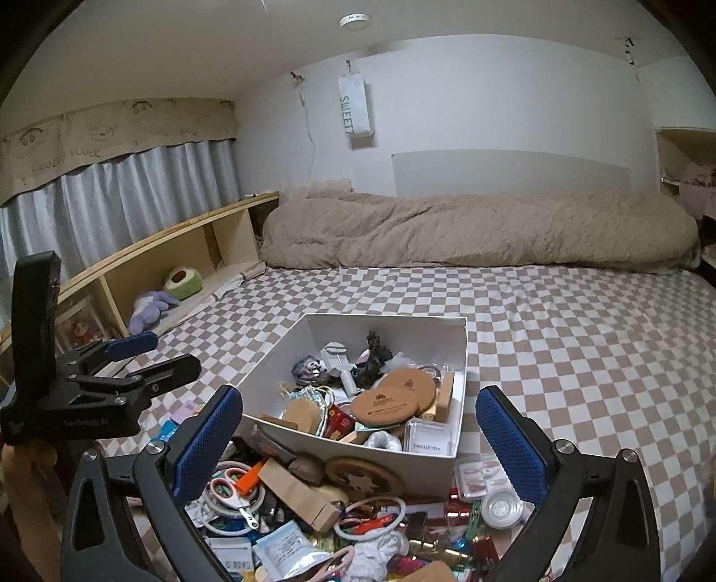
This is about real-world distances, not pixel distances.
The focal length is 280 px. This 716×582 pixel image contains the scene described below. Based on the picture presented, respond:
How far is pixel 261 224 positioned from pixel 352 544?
1.31 meters

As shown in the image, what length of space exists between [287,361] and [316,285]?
481 millimetres

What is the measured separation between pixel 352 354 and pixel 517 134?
3.634 ft

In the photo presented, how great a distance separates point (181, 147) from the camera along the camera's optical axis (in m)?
0.94

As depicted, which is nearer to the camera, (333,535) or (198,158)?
(333,535)

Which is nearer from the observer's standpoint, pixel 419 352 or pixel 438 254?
pixel 419 352

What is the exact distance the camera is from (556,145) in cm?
80.5

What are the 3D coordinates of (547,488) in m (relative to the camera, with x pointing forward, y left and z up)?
(0.054, -0.055, -0.053)

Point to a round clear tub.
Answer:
[499,507]

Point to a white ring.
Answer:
[368,519]

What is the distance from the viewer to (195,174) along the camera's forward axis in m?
1.05

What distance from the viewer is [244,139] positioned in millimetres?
1238

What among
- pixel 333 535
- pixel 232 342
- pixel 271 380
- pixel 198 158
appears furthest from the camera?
pixel 198 158

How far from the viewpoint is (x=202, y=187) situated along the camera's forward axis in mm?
1110

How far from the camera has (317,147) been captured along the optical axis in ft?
3.83

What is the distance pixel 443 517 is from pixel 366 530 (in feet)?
0.29

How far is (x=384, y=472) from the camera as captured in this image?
250 mm

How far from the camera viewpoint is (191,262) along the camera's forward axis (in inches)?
42.55

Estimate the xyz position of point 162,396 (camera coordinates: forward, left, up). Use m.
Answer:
(0.479, 0.446, -0.200)
